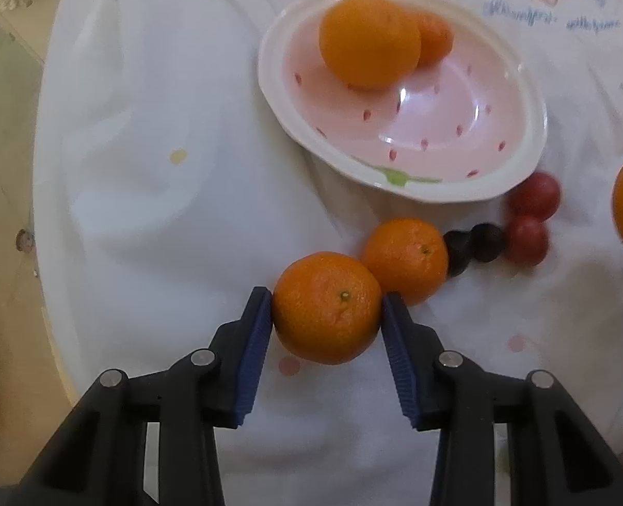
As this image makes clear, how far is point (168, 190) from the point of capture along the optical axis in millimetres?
153

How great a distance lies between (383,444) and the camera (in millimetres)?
136

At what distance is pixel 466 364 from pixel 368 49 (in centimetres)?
15.9

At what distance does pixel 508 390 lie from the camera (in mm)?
68

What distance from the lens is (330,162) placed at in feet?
0.485

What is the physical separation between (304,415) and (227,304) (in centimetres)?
6.6

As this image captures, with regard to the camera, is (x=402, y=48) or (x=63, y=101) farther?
(x=63, y=101)

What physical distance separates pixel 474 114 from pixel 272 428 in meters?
0.231

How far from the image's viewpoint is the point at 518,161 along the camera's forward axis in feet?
0.518

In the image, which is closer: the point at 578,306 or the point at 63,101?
the point at 578,306

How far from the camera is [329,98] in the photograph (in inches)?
7.18

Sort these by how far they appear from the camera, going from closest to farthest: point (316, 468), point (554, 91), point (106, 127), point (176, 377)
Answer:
point (176, 377), point (316, 468), point (106, 127), point (554, 91)

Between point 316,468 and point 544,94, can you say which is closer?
point 316,468

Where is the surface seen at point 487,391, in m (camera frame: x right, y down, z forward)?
(0.042, 0.035, 0.064)

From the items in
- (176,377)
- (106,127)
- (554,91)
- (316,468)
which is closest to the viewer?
(176,377)

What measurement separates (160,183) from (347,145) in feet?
0.350

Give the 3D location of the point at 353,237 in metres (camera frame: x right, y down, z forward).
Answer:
(0.021, -0.008, 0.162)

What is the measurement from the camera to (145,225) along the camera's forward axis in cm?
14.8

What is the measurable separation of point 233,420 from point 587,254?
8.78 inches

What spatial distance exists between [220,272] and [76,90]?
0.611ft

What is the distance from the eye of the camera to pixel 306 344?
0.365ft

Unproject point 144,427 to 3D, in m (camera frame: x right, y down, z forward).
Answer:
(-0.047, 0.050, 0.071)

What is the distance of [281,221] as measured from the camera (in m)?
0.159
